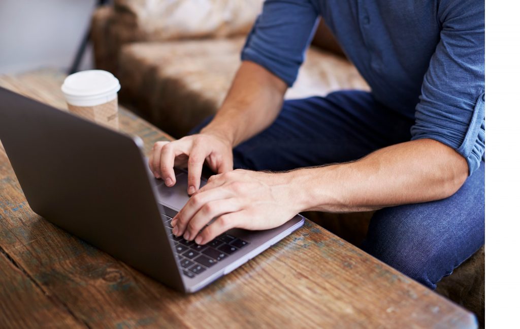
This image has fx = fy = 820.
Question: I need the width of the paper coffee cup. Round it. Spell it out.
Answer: ten centimetres

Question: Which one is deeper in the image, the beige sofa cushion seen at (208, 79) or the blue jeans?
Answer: the beige sofa cushion

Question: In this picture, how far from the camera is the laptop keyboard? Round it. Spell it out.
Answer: one hundred five centimetres

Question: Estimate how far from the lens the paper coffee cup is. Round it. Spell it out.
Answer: one hundred twenty centimetres

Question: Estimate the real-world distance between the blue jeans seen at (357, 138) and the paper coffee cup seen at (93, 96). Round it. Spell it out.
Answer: fifty-three centimetres

